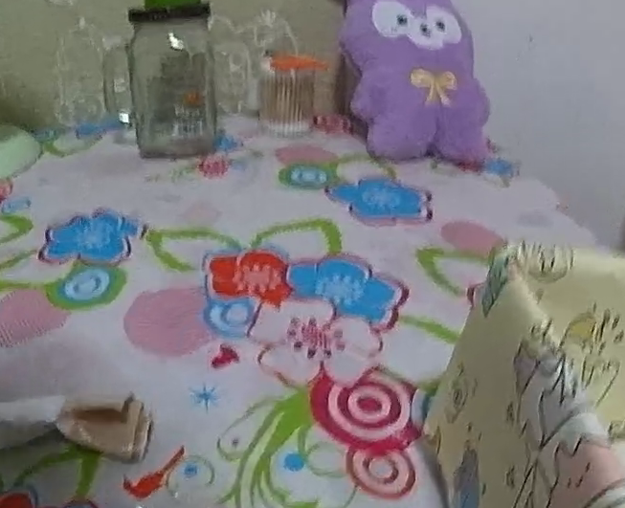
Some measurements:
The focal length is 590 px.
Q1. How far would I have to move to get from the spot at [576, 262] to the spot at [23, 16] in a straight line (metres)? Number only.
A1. 0.598

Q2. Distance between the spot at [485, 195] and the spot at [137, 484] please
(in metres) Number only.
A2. 0.383

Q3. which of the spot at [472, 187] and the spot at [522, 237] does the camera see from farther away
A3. spot at [472, 187]

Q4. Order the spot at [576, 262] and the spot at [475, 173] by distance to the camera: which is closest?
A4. spot at [576, 262]

